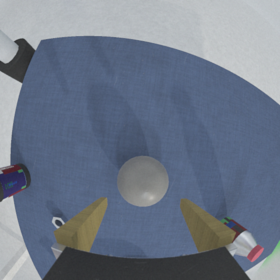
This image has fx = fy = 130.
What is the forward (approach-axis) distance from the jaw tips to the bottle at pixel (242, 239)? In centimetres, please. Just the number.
0.7

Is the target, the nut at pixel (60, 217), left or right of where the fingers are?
left

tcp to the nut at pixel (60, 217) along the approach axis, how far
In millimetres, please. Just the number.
46

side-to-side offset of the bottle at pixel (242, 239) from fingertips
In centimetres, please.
right 16.9

